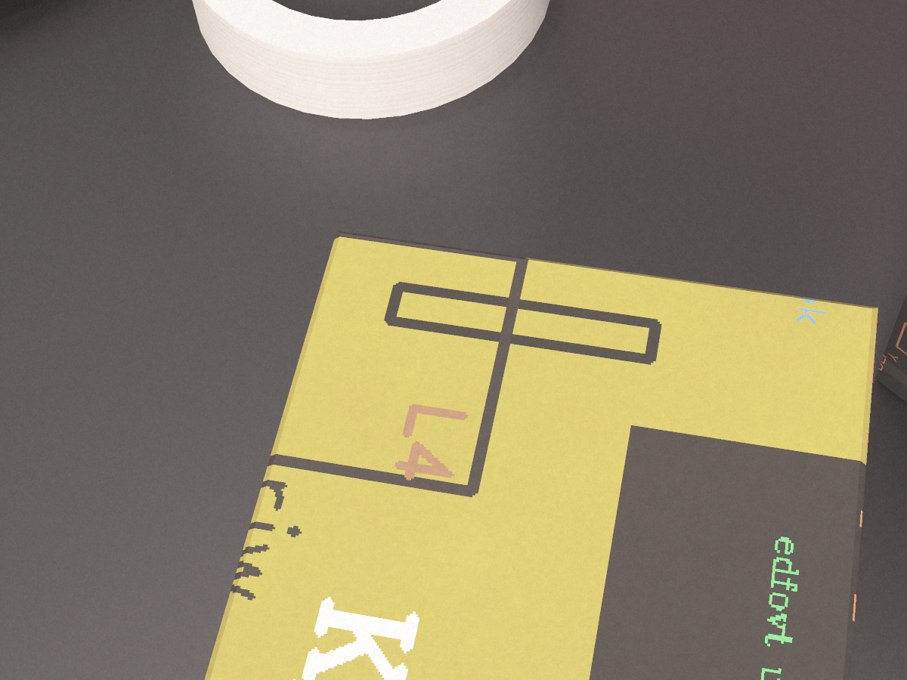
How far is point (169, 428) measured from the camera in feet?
1.206

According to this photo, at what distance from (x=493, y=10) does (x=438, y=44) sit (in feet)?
0.057

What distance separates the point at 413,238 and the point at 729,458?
0.218 m

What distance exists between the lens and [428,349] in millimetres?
192

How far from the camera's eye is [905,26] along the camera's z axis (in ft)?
1.386

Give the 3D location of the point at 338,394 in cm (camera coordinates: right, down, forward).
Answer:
(-1.4, 0.7, 18.9)

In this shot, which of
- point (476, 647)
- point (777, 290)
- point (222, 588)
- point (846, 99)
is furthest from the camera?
point (846, 99)

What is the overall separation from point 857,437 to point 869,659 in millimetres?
163

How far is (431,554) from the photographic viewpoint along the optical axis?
178mm

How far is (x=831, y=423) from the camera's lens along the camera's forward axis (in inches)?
7.25

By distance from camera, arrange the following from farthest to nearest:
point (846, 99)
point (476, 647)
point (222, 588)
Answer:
point (846, 99) → point (222, 588) → point (476, 647)

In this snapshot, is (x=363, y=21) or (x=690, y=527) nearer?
(x=690, y=527)

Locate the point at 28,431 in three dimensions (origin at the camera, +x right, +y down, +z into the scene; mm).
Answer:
(-100, 21, 369)

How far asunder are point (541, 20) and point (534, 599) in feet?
0.916

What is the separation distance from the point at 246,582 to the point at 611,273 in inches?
2.34

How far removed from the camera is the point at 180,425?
1.207 feet

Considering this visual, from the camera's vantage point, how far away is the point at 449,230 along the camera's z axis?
39.4 centimetres

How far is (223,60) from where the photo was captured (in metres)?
0.422

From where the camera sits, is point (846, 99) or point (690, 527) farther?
point (846, 99)

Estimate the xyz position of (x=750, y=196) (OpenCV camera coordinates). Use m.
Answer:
(0.075, -0.036, 0.395)

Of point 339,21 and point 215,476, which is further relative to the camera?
point 339,21

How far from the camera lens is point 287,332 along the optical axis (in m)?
0.380
